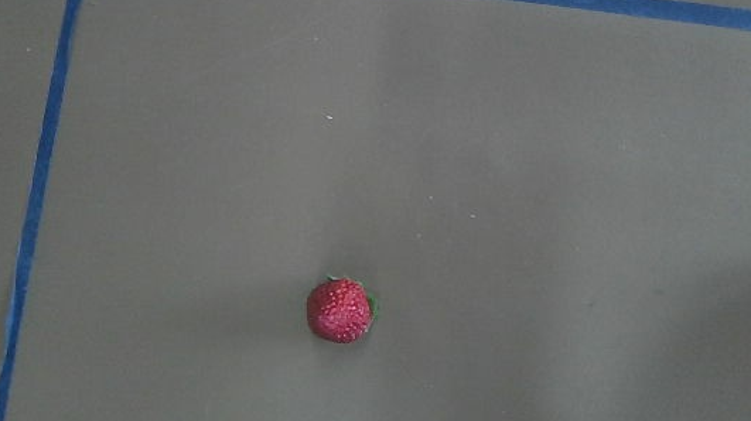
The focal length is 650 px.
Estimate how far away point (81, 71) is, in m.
0.364
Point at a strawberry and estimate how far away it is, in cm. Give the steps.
Pixel: (342, 310)
Endpoints: (307, 310), (372, 310)
Size in the image = 372 - 307 = 65 px
Physical size ≈ 3.1 cm
Distance = focal length * physical size / size in the image = 650 * 3.1 / 65 = 31.0 cm
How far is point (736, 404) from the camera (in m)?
0.310
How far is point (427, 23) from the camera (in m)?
0.338
